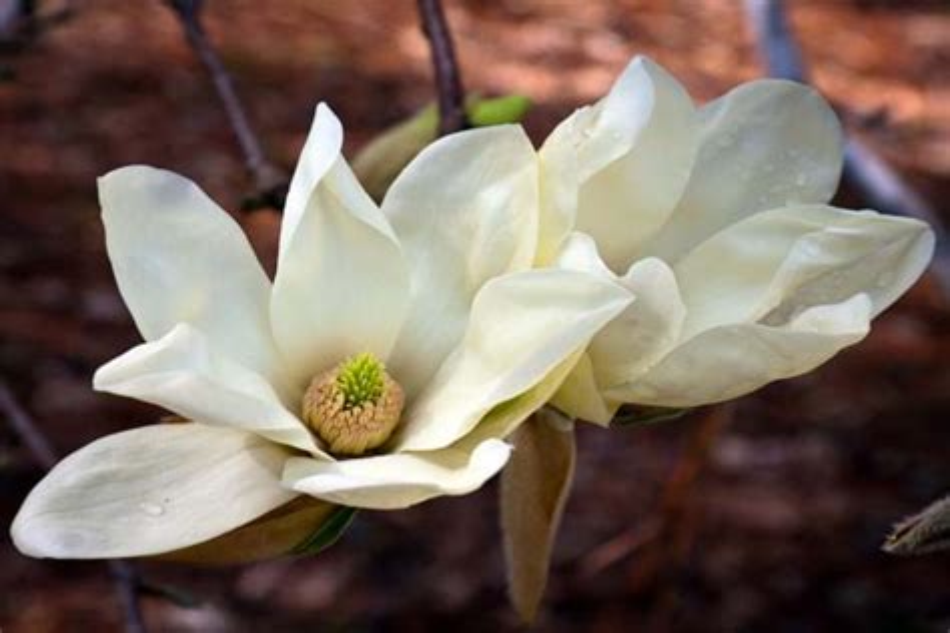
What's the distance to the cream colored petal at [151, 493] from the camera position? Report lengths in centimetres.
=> Approximately 50.6 cm
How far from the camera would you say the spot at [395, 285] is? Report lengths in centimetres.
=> Approximately 54.2 cm
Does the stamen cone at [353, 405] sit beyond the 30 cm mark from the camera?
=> Yes
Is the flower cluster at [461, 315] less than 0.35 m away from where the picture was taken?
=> No
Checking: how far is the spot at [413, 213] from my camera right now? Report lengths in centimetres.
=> Approximately 54.3 cm
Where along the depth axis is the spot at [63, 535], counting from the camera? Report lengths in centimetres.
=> Approximately 49.3 cm
